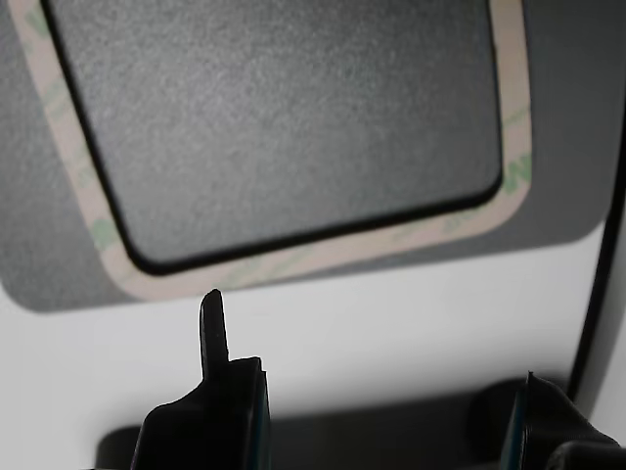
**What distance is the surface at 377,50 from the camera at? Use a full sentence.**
In this image, the depth of the surface at 377,50 is roughly 0.205 metres.

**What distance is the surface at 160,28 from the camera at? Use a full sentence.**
In this image, the depth of the surface at 160,28 is roughly 0.196 metres.

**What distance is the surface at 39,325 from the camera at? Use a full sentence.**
In this image, the depth of the surface at 39,325 is roughly 0.265 metres.

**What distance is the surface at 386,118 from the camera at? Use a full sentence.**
In this image, the depth of the surface at 386,118 is roughly 0.220 metres.

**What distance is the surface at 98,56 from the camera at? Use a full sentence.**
In this image, the depth of the surface at 98,56 is roughly 0.198 metres.

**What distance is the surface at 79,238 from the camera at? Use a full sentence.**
In this image, the depth of the surface at 79,238 is roughly 0.240 metres.

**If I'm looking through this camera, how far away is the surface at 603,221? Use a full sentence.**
The camera is separated from the surface at 603,221 by 0.253 metres.

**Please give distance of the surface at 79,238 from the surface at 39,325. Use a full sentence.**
A string stretched from the surface at 79,238 to the surface at 39,325 would measure 0.054 metres.

